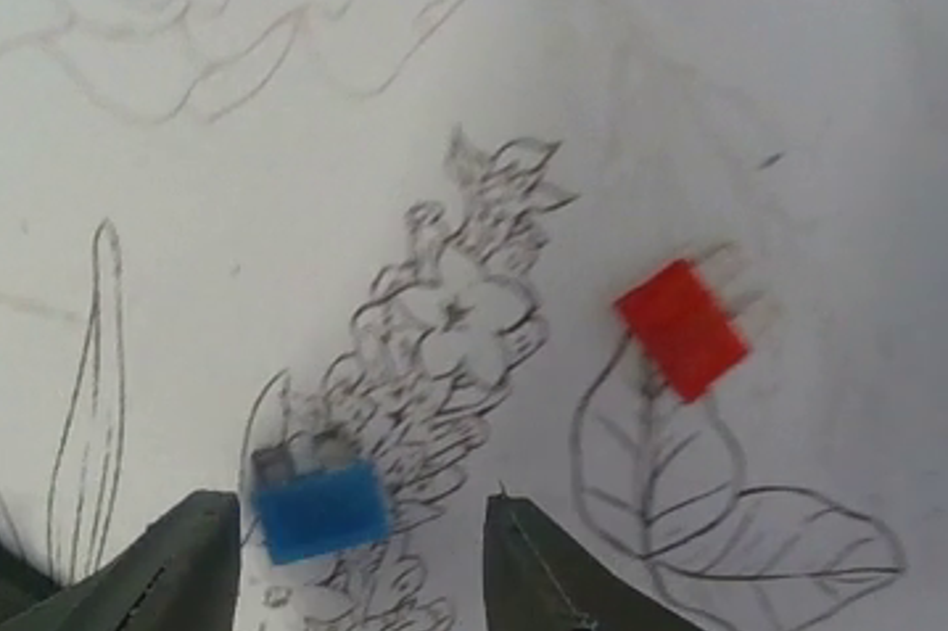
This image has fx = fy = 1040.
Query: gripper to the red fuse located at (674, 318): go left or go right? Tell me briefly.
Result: Going by the photo, right.
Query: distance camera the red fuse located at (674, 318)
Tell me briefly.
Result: That's 148mm.
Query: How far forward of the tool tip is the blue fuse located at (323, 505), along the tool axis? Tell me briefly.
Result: Around 6mm to go.
